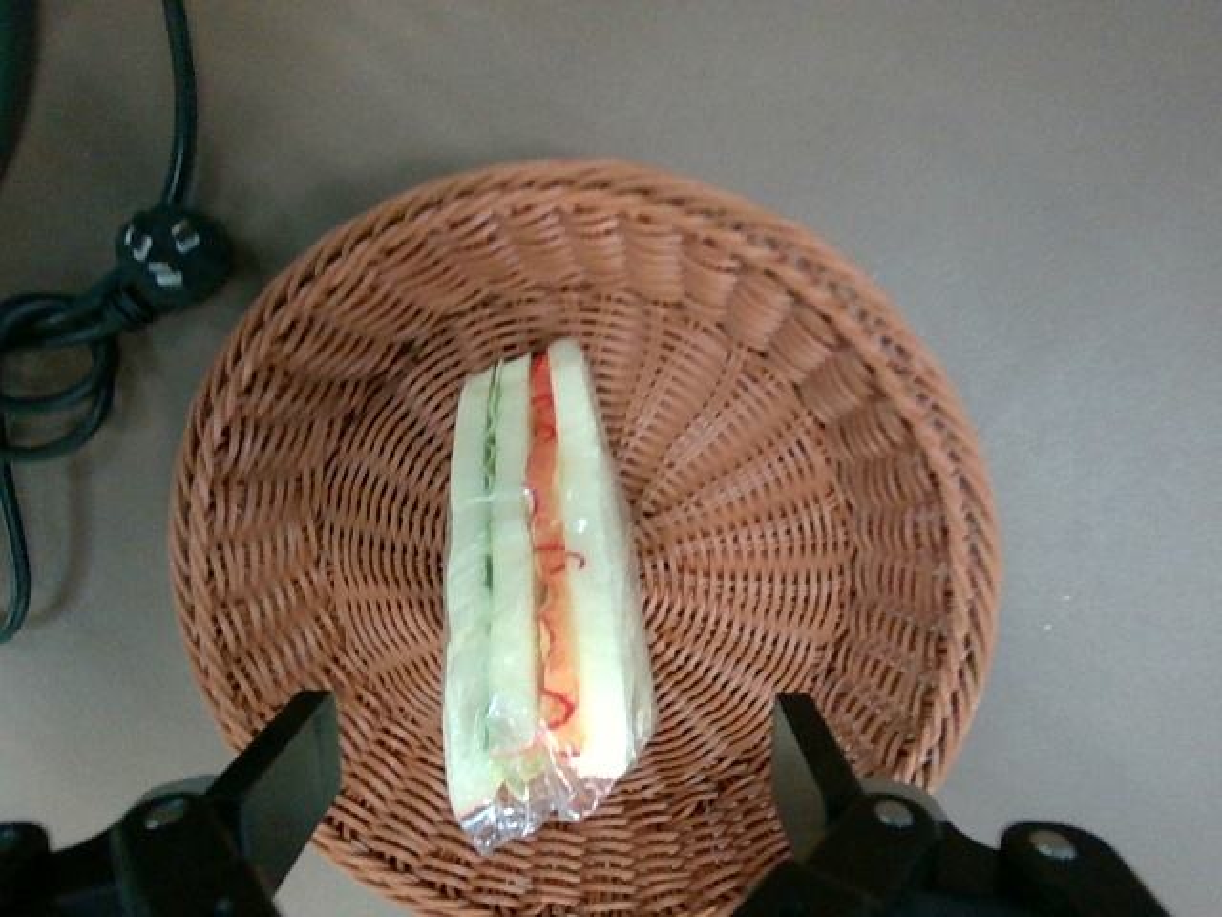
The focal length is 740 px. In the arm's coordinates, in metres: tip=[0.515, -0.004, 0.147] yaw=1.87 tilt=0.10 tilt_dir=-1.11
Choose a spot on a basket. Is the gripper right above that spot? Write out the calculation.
Basket: at (820, 402)
Spot straight below the gripper: (586, 630)
Offset right in the picture: about 0.076 m
Offset up in the picture: about 0.055 m
Picture right, in the arm's axes = (cos(yaw), sin(yaw)) = (cos(1.87), sin(1.87)) = (-0.295, 0.956)
Picture up, in the arm's axes = (-sin(yaw), cos(yaw)) = (-0.956, -0.295)
Move = offset right * picture right + offset up * picture up = 0.076 * (-0.295, 0.956) + 0.055 * (-0.956, -0.295) = (-0.075, 0.056) m
New position = tip + move = (0.515, -0.004) + (-0.075, 0.056) = (0.440, 0.052) m
Length of the move = sqrt((-0.075)^2 + 0.056^2) = 0.094 m
Lined up (within 0.02 m)? 0.094 >= 0.02, so no
